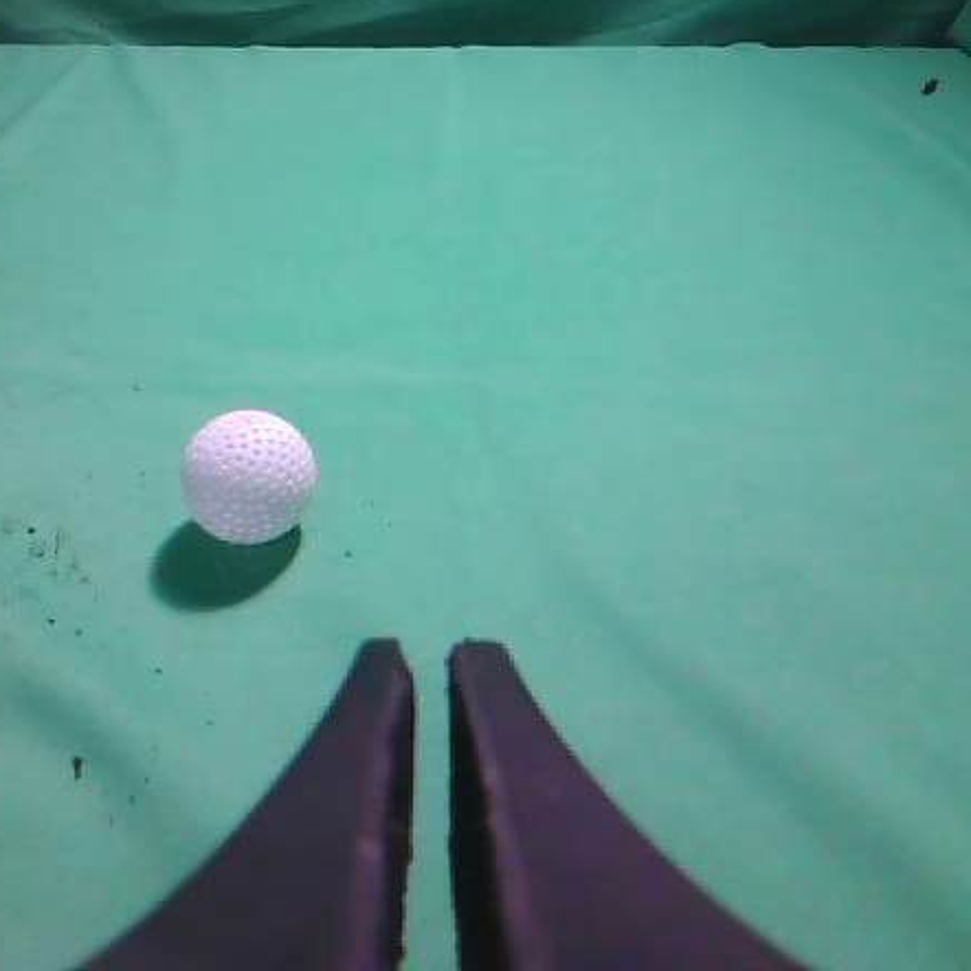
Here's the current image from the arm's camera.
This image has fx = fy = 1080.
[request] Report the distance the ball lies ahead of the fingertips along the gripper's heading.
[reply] 0.170 meters.
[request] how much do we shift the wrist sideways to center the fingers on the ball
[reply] Left: 0.044 meters.
